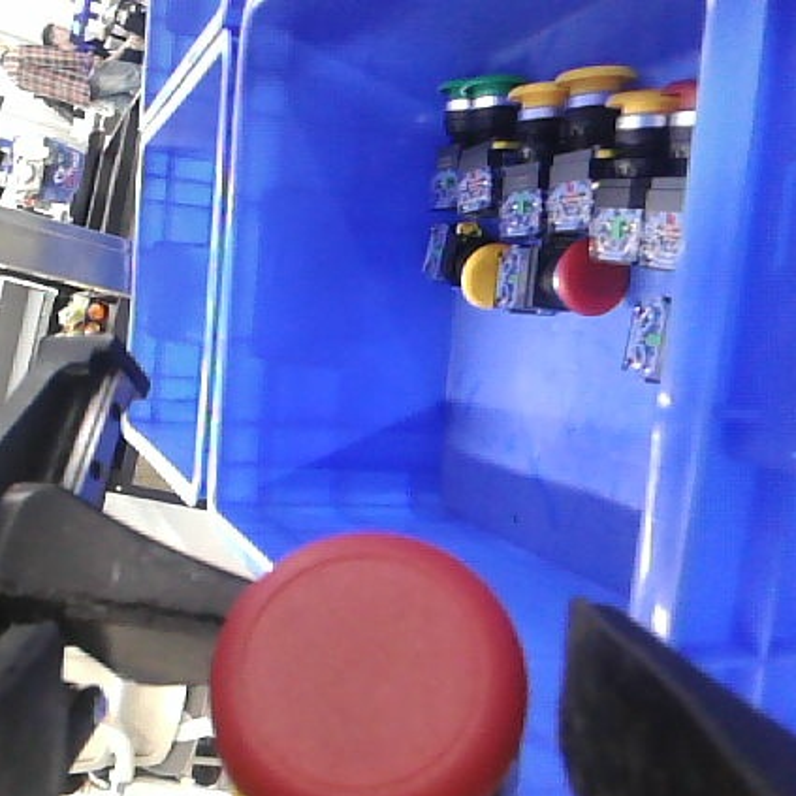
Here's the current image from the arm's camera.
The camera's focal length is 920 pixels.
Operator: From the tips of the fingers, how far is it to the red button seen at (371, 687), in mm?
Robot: Around 28 mm, I'd say.
